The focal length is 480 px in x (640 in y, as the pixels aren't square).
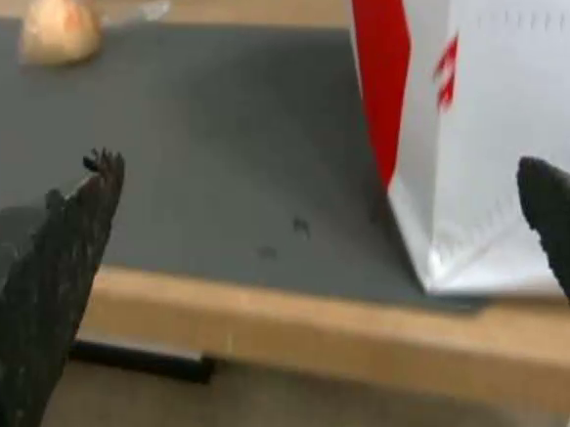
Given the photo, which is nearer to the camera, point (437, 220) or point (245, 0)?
point (437, 220)

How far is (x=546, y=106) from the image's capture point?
0.676 feet

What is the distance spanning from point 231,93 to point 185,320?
8.37 inches

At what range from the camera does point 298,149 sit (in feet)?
1.170

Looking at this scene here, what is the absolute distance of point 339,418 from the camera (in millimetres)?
1143

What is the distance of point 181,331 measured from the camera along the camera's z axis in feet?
0.863

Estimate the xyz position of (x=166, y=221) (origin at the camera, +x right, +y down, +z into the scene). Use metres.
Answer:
(-0.074, 0.003, 0.298)

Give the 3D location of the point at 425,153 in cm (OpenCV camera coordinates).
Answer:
(6.8, -2.2, 22.7)

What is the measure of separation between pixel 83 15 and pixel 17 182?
0.207m

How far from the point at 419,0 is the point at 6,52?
1.708 feet

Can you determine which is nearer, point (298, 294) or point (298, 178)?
point (298, 294)

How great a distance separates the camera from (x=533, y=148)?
0.212 m

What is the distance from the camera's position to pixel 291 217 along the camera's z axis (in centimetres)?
29.6

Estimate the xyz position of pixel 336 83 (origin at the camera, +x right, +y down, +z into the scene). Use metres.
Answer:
(0.049, -0.092, 0.441)

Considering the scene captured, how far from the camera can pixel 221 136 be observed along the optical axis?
0.372 metres

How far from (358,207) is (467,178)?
90mm

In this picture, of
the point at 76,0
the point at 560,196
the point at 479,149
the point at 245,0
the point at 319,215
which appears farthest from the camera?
the point at 245,0

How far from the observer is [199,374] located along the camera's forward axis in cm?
123.3

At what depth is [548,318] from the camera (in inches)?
9.34

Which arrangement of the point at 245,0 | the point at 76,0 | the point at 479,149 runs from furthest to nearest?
the point at 245,0
the point at 76,0
the point at 479,149

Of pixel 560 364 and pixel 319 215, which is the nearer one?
pixel 560 364

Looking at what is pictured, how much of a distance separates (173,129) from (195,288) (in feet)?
0.511

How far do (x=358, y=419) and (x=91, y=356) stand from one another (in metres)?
0.708
